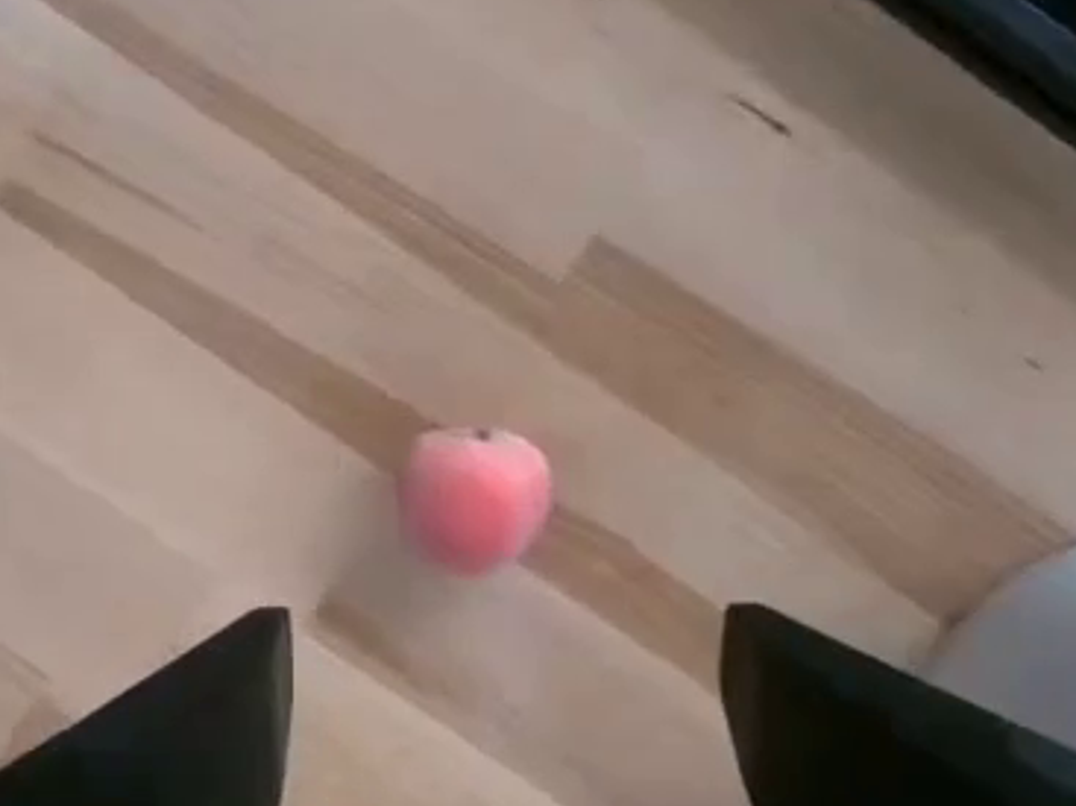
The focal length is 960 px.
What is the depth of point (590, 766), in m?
0.23
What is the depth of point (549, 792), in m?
0.23
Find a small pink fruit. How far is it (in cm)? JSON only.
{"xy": [473, 502], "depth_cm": 19.7}
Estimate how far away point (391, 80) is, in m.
0.21
